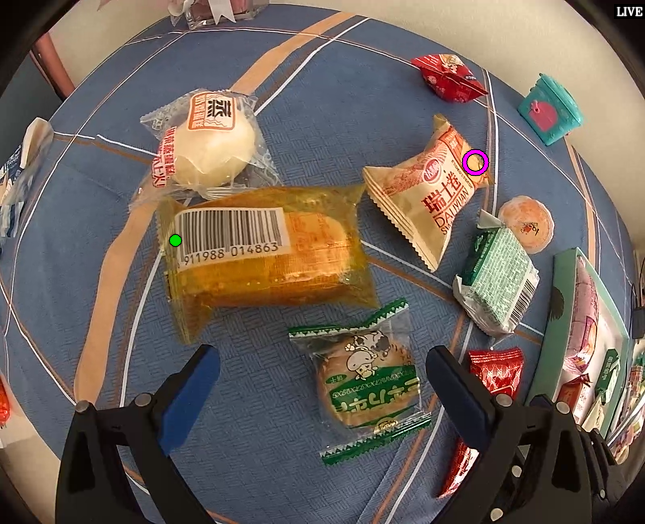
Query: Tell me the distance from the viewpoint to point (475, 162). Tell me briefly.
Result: About 12.9 cm.
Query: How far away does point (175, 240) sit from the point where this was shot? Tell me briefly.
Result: 8.8 cm, roughly.
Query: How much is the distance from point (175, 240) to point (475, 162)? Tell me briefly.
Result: Close to 17.8 cm.
